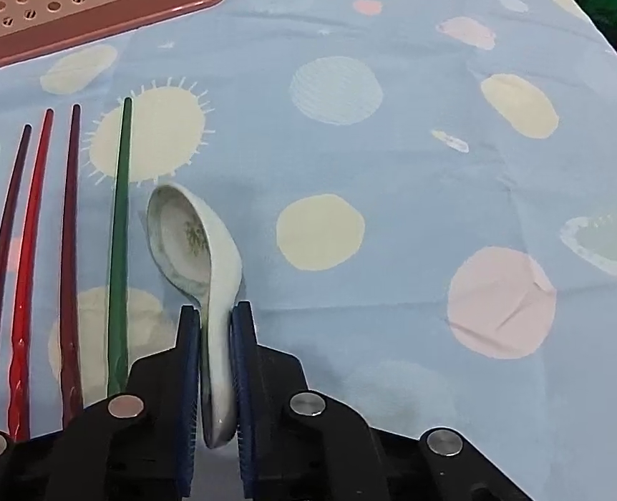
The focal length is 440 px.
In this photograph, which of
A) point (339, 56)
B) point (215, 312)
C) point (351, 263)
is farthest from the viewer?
point (339, 56)

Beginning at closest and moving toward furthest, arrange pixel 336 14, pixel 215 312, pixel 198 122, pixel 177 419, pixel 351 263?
pixel 177 419 < pixel 215 312 < pixel 351 263 < pixel 198 122 < pixel 336 14

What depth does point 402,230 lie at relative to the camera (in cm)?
17.8

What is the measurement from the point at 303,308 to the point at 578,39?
10.99 inches

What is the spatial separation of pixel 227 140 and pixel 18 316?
4.91 inches

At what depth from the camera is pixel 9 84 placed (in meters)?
0.23

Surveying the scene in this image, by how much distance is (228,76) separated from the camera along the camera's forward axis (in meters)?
0.22

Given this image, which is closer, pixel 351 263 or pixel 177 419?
pixel 177 419

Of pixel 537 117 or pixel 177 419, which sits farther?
pixel 537 117

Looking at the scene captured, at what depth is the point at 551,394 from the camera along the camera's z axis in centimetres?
14.5

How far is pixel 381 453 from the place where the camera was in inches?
2.89

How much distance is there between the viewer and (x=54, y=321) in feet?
0.52

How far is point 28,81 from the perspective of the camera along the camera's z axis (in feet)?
0.77

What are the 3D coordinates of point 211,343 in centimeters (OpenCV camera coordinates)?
(-2.4, 2.3, 10.8)

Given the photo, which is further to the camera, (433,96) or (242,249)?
(433,96)

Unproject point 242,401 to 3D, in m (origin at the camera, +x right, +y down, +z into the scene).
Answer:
(-0.012, 0.031, 0.086)

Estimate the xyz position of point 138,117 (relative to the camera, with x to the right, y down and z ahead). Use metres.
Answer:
(-0.087, -0.069, 0.211)

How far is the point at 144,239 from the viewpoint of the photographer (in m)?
0.18

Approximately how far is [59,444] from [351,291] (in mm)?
121

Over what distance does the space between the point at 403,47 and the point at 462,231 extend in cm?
12.1

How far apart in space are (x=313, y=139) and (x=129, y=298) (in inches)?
4.24

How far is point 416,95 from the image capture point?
214 mm

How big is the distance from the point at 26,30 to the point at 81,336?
0.23 meters
